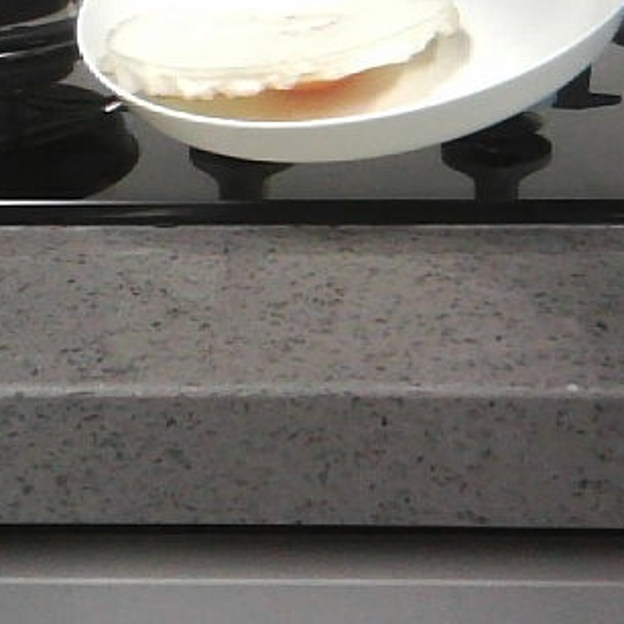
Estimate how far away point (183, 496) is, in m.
0.243
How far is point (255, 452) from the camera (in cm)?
23.7
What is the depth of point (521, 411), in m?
0.232
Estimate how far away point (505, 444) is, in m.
0.235
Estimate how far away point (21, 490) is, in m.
0.243
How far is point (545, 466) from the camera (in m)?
0.238
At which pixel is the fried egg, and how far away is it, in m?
(360, 45), 0.267 m
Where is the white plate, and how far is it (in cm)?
(368, 3), 55.1 cm
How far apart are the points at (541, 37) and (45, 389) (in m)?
0.177
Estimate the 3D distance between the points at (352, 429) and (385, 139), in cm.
7.6
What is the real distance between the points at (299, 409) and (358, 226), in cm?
8.9
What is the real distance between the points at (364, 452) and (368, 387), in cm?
1.7
